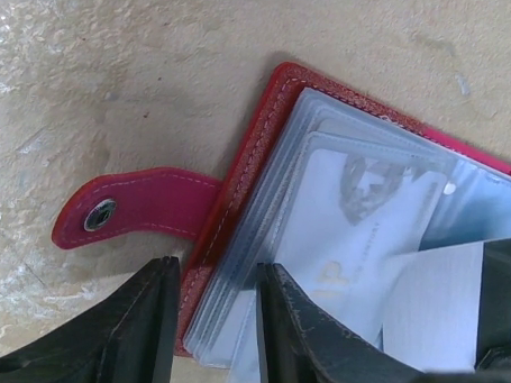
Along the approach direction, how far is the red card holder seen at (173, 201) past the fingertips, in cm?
Around 1.2 centimetres
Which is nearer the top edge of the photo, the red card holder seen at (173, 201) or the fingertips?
The red card holder seen at (173, 201)
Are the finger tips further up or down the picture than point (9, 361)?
Up
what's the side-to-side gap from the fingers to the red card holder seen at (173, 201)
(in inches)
0.5 inches left
